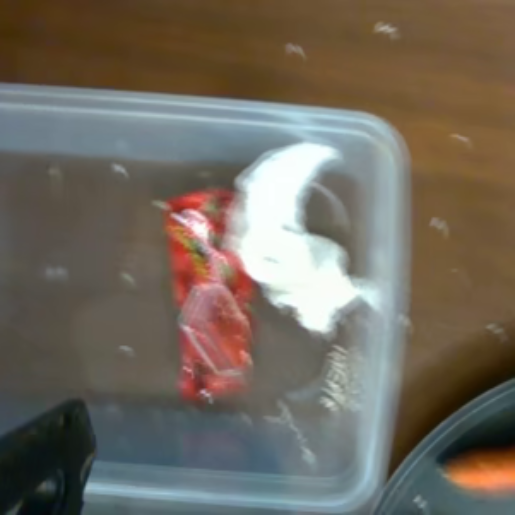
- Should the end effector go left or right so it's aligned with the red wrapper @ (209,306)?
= left
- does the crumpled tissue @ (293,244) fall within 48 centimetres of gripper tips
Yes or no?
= Yes
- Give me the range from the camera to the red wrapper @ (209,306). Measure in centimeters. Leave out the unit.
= 30
